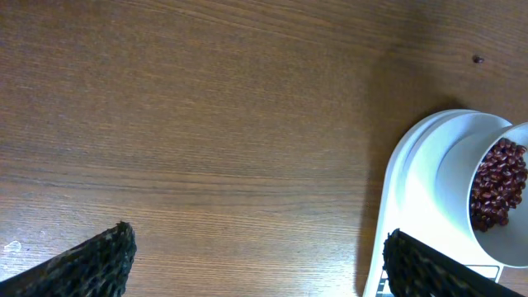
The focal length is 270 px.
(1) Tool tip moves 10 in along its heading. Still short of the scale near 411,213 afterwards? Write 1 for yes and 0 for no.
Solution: 0
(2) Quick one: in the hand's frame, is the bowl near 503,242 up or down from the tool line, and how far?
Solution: Move 4.4 in down.
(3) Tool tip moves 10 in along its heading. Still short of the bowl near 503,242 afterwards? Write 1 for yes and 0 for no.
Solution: 0
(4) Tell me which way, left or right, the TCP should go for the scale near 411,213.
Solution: Easy: right.
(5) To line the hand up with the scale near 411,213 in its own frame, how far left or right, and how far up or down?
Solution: Shift 5.5 in right and 3.7 in down.
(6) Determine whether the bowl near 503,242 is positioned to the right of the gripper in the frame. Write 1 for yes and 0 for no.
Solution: 1
